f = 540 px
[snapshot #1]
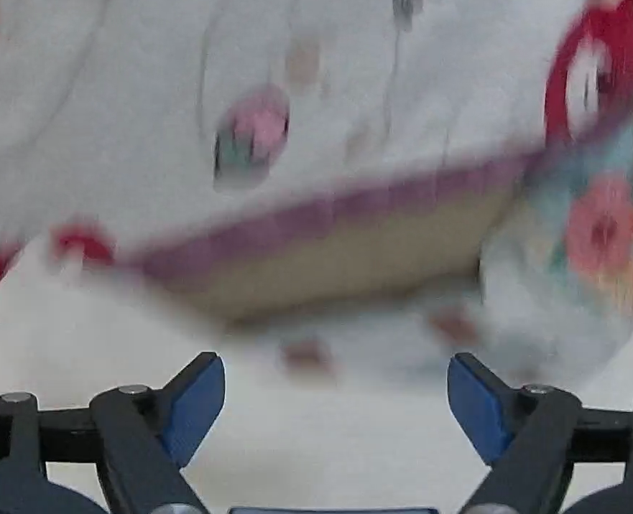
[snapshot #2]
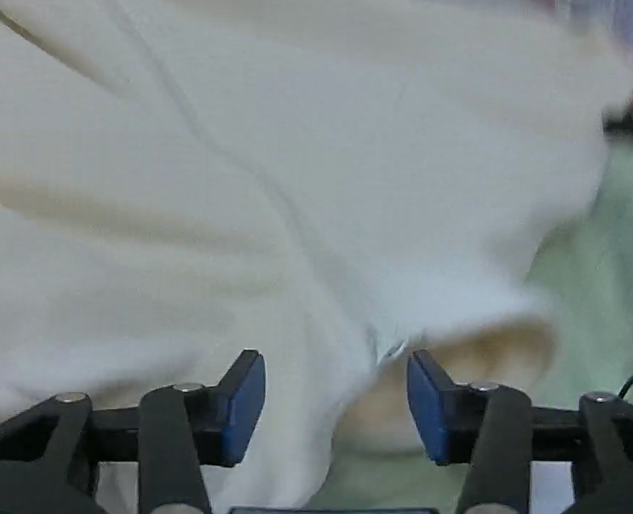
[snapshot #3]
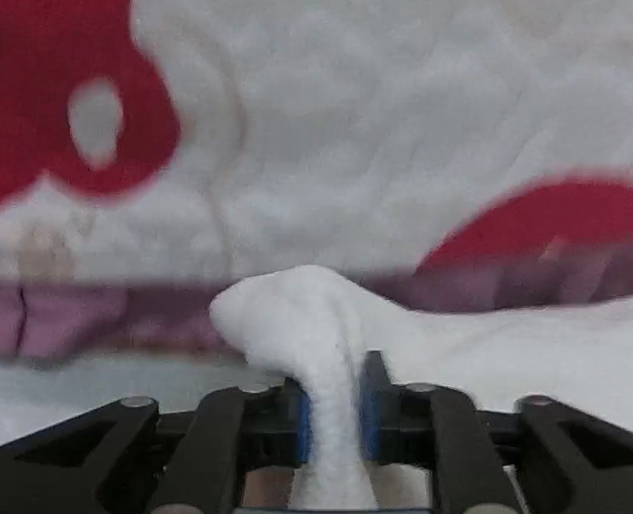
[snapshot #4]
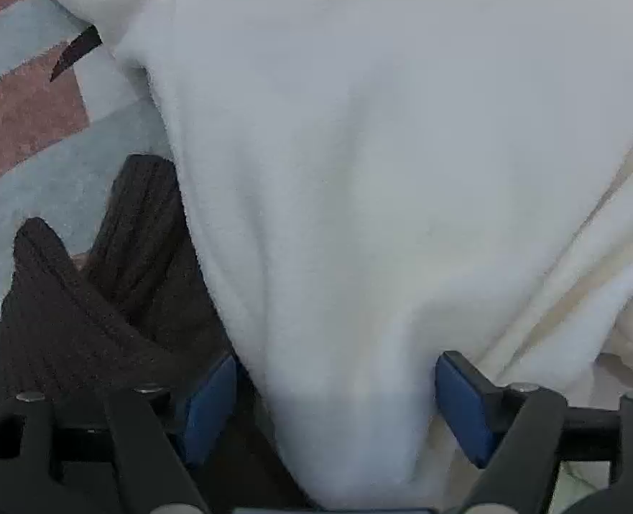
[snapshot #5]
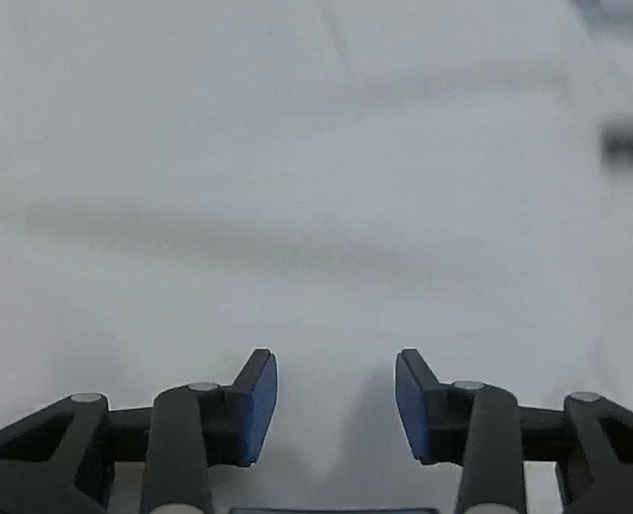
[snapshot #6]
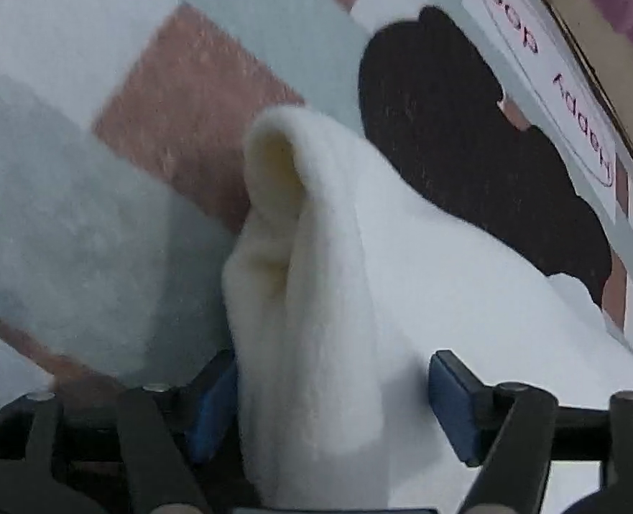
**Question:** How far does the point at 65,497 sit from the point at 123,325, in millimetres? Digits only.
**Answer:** 84

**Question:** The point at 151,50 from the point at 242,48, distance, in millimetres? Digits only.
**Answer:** 39

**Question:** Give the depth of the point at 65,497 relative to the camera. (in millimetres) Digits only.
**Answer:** 63

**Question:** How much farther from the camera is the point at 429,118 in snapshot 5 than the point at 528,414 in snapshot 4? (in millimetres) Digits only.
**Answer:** 176

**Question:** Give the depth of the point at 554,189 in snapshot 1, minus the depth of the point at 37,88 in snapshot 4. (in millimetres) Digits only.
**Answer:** 409

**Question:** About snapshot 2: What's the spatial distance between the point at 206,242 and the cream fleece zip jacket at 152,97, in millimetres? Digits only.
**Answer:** 103

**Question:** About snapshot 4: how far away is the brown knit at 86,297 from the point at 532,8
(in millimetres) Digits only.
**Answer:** 233

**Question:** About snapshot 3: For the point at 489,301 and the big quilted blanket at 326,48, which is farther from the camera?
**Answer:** point at 489,301

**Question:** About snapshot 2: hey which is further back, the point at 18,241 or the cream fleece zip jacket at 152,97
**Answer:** cream fleece zip jacket at 152,97

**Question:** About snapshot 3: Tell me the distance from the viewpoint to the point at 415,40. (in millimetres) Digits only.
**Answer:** 203

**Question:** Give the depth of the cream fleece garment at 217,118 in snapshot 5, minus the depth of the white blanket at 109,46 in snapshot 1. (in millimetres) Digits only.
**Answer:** -119

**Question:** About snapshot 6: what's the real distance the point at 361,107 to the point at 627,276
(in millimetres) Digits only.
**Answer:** 398

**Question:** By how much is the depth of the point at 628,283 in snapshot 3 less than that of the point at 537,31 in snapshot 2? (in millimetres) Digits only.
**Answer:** 312

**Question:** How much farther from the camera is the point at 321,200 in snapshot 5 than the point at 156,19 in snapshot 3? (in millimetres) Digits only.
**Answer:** 32

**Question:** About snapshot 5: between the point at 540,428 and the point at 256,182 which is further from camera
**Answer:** point at 256,182

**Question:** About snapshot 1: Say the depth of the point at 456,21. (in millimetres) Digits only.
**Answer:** 489

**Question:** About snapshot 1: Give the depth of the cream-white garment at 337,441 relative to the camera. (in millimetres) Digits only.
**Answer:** 394

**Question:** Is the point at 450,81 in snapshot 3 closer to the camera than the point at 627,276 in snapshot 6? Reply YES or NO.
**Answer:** YES

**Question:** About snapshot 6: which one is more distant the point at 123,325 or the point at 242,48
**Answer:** point at 242,48

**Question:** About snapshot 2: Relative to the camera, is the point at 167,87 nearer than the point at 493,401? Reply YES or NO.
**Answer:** NO

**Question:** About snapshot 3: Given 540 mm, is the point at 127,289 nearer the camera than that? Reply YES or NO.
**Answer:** YES

